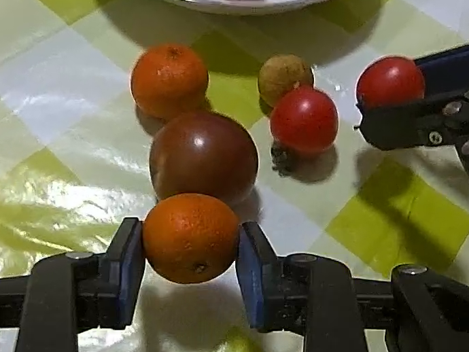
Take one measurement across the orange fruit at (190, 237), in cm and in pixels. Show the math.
Actual span ≈ 2.6 cm
Edges: (190, 194), (190, 283)
Span in the image = 283 - 194 = 89 px
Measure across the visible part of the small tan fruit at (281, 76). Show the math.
Actual span ≈ 2.5 cm
Edges: (259, 88), (307, 63)
Span in the image = √((307 - 259)² + (88 - 63)²) = 54 px
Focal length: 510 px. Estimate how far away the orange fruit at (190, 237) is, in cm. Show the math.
Depth = focal length · actual span / span in the image = 510 · 2.6 / 89 = 14.9 cm
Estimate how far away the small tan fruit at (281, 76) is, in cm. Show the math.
Depth = focal length · actual span / span in the image = 510 · 2.5 / 54 = 23.6 cm
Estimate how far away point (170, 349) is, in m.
0.167
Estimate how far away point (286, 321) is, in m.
0.102
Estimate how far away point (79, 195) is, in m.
0.206
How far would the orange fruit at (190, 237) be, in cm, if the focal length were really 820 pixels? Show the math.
Depth = focal length · actual span / span in the image = 820 · 2.6 / 89 = 24.0 cm
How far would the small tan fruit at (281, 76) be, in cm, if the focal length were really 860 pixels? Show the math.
Depth = focal length · actual span / span in the image = 860 · 2.5 / 54 = 39.8 cm
